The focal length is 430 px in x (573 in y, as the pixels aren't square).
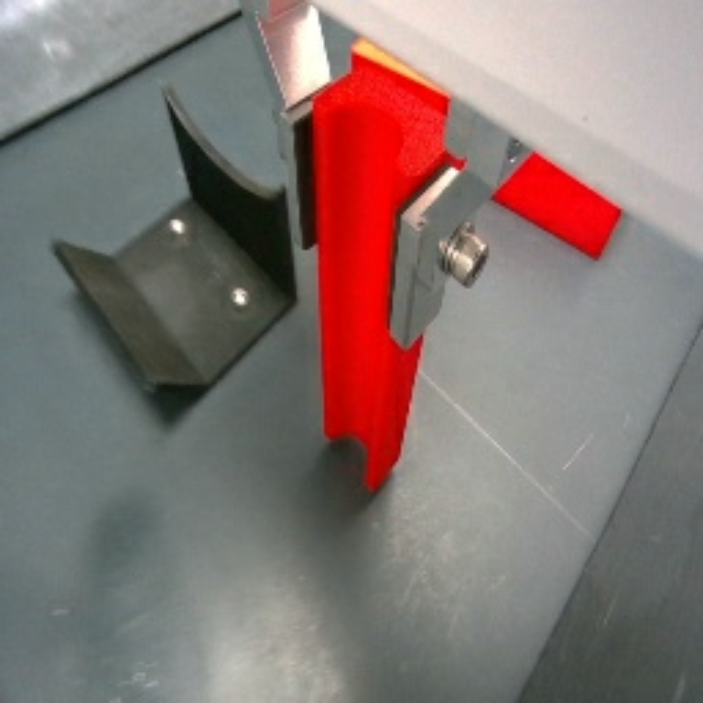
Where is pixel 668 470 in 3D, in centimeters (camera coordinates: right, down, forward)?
(17.1, 4.7, 22.3)

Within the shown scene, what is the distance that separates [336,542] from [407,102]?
0.167 metres

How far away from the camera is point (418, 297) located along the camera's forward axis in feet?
0.439

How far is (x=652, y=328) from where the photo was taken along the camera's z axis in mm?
290

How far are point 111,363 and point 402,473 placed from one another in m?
0.194

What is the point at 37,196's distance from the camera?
1.154 ft

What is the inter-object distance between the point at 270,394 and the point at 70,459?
12.0 cm

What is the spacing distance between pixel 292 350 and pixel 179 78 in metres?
0.286

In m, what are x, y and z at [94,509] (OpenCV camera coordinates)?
(-0.138, 0.066, 0.236)

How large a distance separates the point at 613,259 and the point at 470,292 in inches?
4.53

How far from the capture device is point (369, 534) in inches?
9.08

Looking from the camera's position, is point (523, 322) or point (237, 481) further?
point (523, 322)

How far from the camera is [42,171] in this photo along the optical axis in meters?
0.365

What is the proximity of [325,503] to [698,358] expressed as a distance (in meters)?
0.240

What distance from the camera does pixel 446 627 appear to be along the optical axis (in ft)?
0.690

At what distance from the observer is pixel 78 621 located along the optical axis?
21.1 cm

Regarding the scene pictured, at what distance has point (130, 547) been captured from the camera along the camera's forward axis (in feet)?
0.745

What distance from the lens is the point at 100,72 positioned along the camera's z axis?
0.413 metres

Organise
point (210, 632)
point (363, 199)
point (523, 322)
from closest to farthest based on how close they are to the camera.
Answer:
1. point (363, 199)
2. point (210, 632)
3. point (523, 322)

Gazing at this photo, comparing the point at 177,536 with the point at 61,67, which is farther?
the point at 61,67

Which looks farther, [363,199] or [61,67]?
[61,67]

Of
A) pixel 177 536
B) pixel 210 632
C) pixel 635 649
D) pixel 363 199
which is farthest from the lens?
pixel 177 536

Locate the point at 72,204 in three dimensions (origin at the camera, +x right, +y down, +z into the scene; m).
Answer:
(-0.221, -0.090, 0.347)
